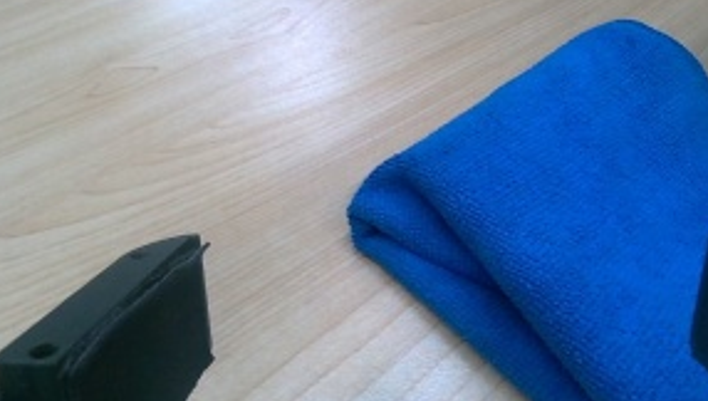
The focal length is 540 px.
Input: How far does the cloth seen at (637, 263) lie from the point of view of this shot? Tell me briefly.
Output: Looking through the camera, the cloth seen at (637, 263) is about 5.9in away.
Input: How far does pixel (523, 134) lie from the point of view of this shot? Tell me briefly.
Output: Looking through the camera, pixel (523, 134) is about 6.8in away.
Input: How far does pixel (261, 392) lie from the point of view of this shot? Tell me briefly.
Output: Looking through the camera, pixel (261, 392) is about 6.0in away.
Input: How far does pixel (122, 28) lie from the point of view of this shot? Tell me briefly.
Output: Looking through the camera, pixel (122, 28) is about 10.6in away.
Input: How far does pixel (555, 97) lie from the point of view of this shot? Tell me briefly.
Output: Looking through the camera, pixel (555, 97) is about 7.4in away.
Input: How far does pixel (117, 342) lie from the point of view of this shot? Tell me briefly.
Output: Looking through the camera, pixel (117, 342) is about 2.6in away.
